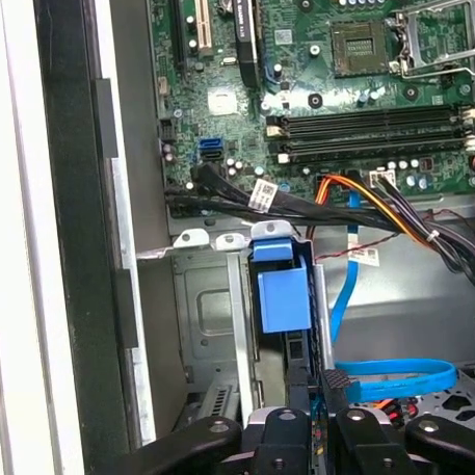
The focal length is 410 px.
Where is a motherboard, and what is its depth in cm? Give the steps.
Pixel: (284, 89)
Edges: (156, 87), (472, 87)
Size in pixels = 472 - 156 = 316 px
Physical size ≈ 24.3 cm
Depth = focal length × physical size / size in pixels = 410 × 24.3 / 316 = 31.5 cm
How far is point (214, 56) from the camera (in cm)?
31.3
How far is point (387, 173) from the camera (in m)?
0.296
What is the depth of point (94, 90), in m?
0.160
